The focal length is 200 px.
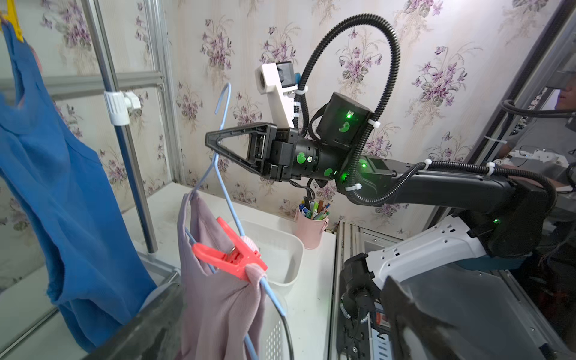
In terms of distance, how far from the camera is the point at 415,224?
2.343 ft

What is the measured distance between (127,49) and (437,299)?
1.145 meters

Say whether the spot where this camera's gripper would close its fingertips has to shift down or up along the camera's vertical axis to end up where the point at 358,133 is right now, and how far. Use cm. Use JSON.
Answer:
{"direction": "up", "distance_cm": 10.7}

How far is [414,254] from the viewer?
1.276 ft

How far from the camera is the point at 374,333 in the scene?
46.5 centimetres

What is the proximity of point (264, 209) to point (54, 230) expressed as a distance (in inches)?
27.76

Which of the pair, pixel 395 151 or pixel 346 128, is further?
pixel 395 151

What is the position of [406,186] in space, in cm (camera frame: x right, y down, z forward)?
(18.4, 1.3, 30.5)

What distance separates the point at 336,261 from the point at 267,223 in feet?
0.868

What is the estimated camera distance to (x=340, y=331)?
46.0cm

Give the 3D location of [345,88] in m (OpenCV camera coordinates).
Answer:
(0.183, -0.250, 0.609)

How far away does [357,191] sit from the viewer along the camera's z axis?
0.992 feet

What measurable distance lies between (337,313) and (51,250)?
20.91 inches

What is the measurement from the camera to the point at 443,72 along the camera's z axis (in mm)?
523

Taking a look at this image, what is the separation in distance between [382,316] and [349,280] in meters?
0.147

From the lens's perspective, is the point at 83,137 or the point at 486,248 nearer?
the point at 486,248

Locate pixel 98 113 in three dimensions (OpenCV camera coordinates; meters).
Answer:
(-0.540, -0.175, 0.585)

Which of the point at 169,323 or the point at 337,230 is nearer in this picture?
the point at 169,323

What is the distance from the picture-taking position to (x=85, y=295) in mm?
230

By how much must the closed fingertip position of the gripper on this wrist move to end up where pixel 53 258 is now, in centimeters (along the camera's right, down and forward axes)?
(-23.0, 2.5, 10.5)

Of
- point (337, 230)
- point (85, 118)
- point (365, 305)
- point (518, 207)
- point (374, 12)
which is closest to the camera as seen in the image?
point (518, 207)

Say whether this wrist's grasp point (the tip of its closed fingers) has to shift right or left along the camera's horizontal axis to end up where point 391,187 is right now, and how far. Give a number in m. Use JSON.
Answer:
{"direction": "right", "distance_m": 0.160}

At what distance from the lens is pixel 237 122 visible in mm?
749

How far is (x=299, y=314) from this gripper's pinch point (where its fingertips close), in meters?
0.476

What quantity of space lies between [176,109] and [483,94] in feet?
3.196

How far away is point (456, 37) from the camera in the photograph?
0.489 meters

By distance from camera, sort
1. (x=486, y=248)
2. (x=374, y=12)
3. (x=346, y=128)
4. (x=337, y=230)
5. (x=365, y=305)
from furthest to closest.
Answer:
(x=337, y=230) > (x=374, y=12) > (x=365, y=305) > (x=486, y=248) > (x=346, y=128)
